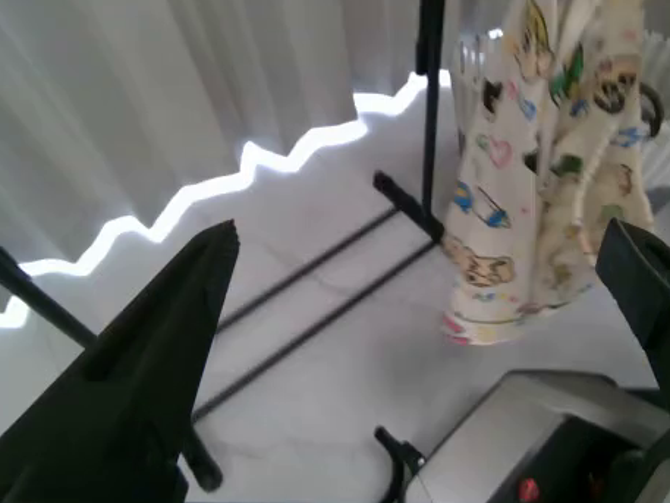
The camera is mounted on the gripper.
the spot at x=223, y=188 observed depth = 131.0 cm.
depth to the spot at x=393, y=207 = 125.3 cm.
far object the spot at x=449, y=179 vs the spot at x=270, y=310 = The spot at x=449, y=179.
